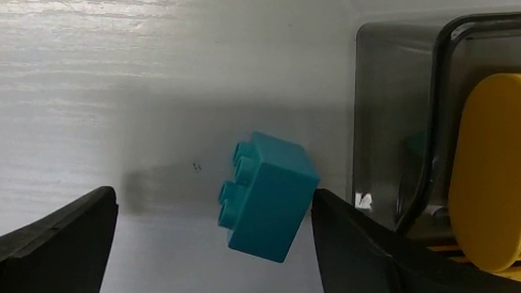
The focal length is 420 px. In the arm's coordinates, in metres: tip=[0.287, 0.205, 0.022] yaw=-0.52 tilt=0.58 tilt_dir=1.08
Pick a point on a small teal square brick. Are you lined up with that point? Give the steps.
Small teal square brick: pixel (265, 201)
Spot straight below the gripper: (213, 187)
Error right in the image ≈ 0.018 m
Error up in the image ≈ 0.007 m, ignoring height (the point only appears below the landing spot because of the viewpoint)
Image right, in the arm's axes = (cos(yaw), sin(yaw)) = (cos(-0.52), sin(-0.52)) = (0.868, -0.497)
Image up, in the arm's axes = (-sin(yaw), cos(yaw)) = (0.497, 0.868)
Move = error right × image right + error up × image up = 0.018 × (0.868, -0.497) + 0.007 × (0.497, 0.868) = (0.019, -0.003) m
Goal = tip + move = (0.287, 0.205) + (0.019, -0.003) = (0.306, 0.202) m
Length of the move = √(0.019² + (-0.003)²) = 0.019 m
Lined up (within 0.02 m)? 0.019 < 0.02, so yes
